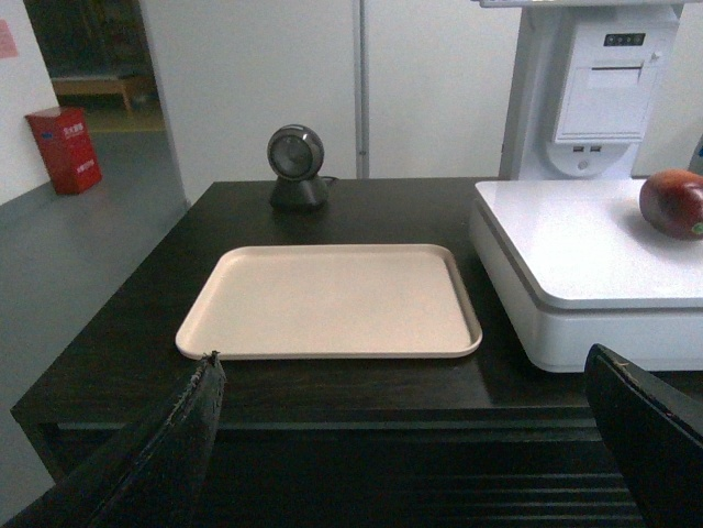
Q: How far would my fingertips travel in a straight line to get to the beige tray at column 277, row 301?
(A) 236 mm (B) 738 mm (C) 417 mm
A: C
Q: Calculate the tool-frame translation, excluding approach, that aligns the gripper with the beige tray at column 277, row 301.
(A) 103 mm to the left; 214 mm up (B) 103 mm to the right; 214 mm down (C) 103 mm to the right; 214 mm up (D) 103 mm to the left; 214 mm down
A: D
